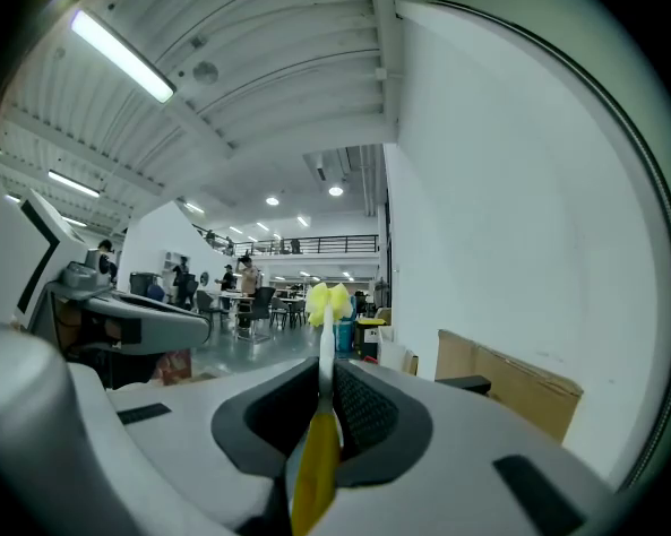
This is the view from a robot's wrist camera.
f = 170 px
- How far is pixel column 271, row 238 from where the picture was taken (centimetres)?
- 635 centimetres
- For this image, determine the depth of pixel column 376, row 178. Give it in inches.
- 213 inches
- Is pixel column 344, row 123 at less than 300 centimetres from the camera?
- yes
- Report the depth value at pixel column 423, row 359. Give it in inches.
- 33 inches
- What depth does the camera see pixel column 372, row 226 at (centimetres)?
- 652 centimetres
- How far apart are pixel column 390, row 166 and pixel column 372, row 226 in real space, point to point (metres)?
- 4.23 metres
